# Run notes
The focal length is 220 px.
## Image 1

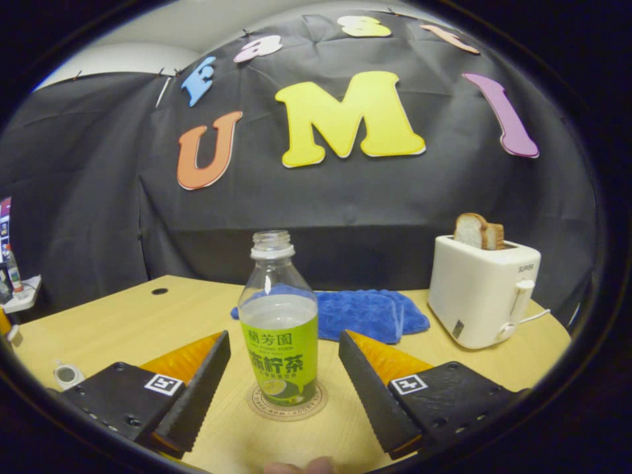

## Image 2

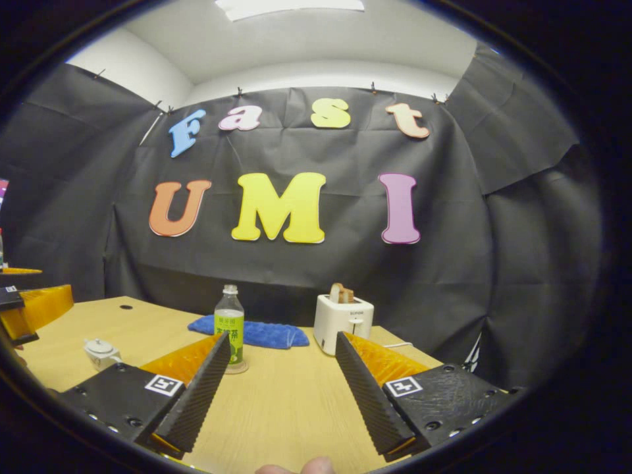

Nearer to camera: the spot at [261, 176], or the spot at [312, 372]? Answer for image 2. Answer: the spot at [312, 372]
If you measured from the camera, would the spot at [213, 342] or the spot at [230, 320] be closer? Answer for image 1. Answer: the spot at [213, 342]
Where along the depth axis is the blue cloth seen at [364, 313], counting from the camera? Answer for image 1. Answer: 35.6 centimetres
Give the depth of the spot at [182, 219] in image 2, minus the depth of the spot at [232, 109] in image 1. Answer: 21.4 centimetres
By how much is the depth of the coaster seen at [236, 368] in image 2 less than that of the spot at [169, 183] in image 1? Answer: 36.5 centimetres
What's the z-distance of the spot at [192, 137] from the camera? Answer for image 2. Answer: 95.8 centimetres
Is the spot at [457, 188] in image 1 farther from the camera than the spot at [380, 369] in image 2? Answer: yes
